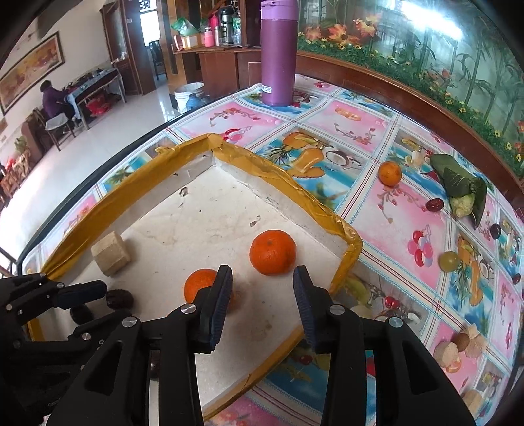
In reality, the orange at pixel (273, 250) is 3.5 centimetres wide.
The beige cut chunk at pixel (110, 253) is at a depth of 13.9 centimetres.
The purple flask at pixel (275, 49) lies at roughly 24.7 centimetres from the camera.
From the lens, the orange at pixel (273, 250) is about 14.3 centimetres away.
